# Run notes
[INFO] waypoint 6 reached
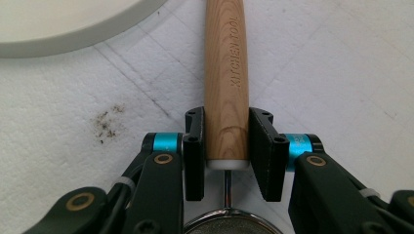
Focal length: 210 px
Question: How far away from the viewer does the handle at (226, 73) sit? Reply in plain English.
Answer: Its depth is about 9.1 cm.

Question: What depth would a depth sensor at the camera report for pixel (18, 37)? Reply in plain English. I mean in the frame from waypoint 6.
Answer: About 10.5 cm.

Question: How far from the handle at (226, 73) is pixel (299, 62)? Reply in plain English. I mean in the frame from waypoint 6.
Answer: 5.9 cm

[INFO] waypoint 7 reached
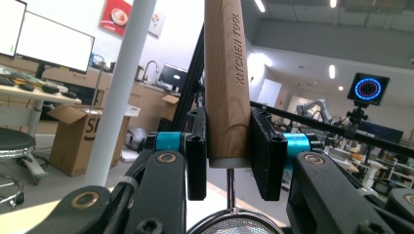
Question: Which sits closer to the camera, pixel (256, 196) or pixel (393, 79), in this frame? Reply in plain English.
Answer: Pixel (256, 196) is in front.

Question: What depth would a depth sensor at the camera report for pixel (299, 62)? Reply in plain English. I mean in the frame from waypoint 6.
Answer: Roughly 12.5 cm from the viewpoint.

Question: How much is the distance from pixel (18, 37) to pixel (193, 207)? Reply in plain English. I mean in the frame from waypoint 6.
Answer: Somewhere around 12.0 cm.

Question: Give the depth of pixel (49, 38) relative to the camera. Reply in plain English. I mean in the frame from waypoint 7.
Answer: Roughly 149.5 cm.

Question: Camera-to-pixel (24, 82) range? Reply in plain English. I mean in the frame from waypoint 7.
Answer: I'd say 134.9 cm.

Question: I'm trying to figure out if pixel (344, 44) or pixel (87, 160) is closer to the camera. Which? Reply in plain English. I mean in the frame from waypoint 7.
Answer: It's pixel (87, 160).

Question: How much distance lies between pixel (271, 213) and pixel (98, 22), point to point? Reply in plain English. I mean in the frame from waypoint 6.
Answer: The distance is about 12.8 cm.

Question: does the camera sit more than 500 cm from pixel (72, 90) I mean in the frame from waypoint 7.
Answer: Nope

